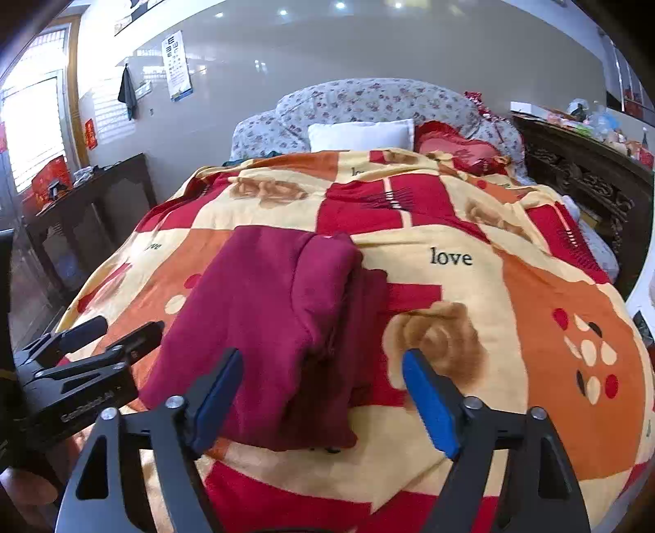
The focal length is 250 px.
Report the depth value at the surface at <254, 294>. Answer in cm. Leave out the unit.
22.9
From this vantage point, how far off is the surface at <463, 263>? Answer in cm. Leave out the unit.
28.0
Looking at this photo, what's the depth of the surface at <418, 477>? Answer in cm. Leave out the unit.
13.4
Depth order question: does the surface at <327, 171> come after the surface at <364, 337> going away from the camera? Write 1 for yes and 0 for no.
1
